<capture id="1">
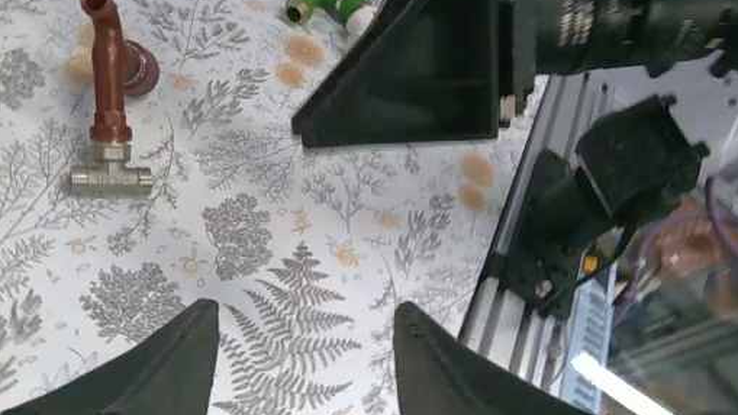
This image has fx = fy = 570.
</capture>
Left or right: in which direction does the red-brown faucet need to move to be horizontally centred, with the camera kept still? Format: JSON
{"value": "right"}
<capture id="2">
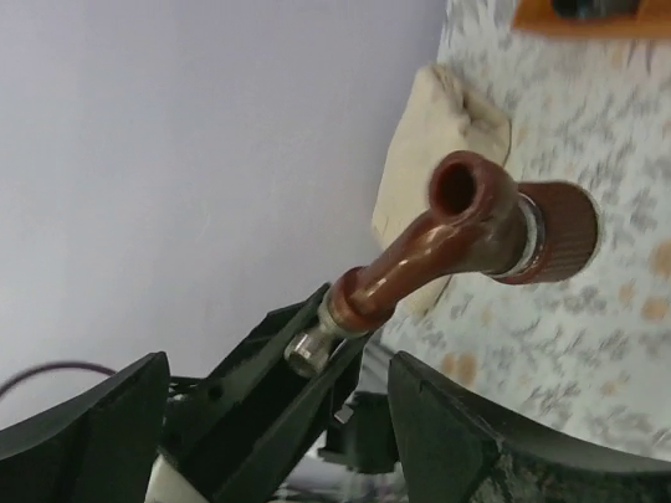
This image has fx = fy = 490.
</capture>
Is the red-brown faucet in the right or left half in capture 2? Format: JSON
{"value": "right"}
